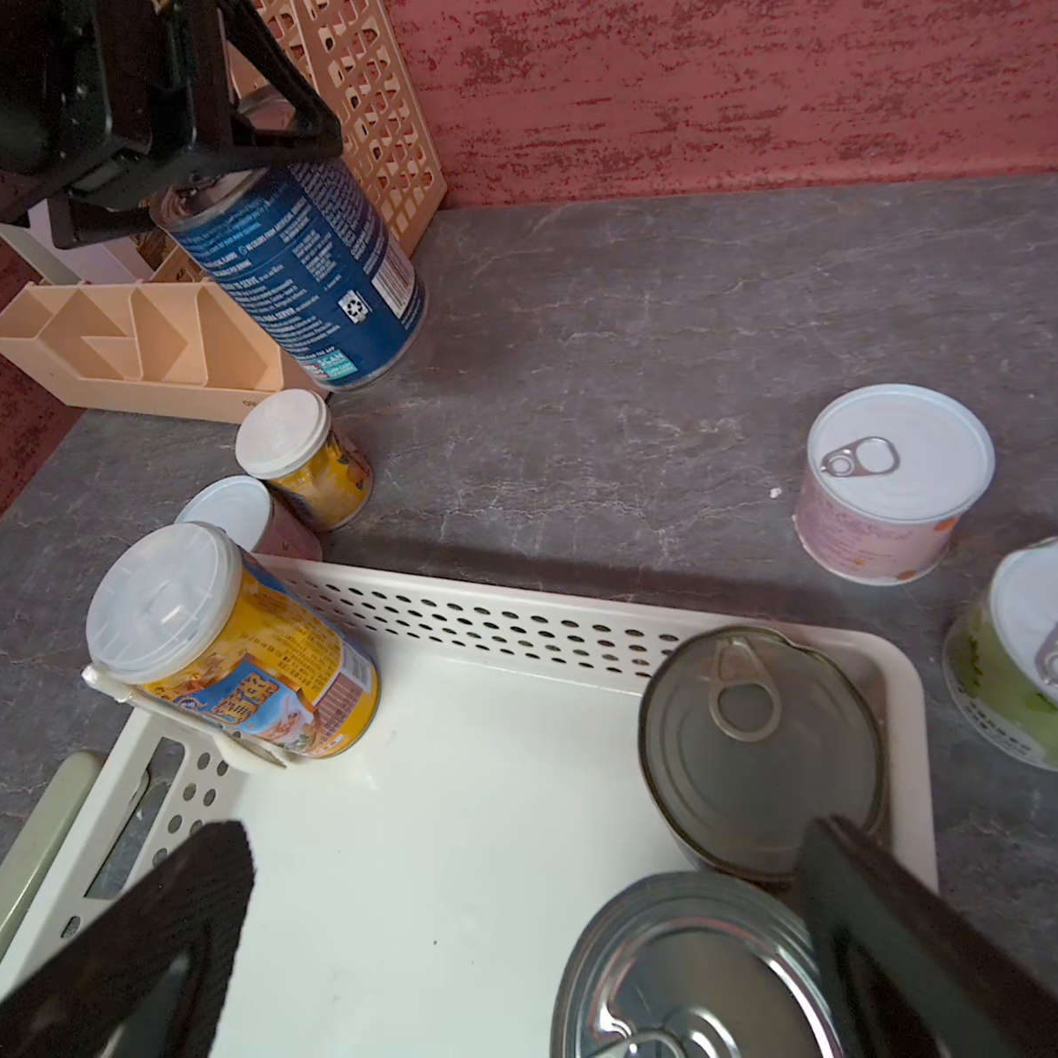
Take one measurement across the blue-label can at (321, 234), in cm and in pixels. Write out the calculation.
True size ~ 7.7 cm
Edge pixels: (246, 310), (363, 193)
Size in the image = sqrt((363 - 246)**2 + (310 - 193)**2) = 165 px
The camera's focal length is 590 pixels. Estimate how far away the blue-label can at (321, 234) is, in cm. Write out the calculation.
Distance from the camera = focal length * true size / size in the image = 590 * 7.7 / 165 = 27.5 cm
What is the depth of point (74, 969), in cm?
6.7
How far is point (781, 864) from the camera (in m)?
0.174
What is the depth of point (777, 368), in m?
0.400
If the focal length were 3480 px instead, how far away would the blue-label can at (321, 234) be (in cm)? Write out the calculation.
Distance from the camera = focal length * true size / size in the image = 3480 * 7.7 / 165 = 162.4 cm
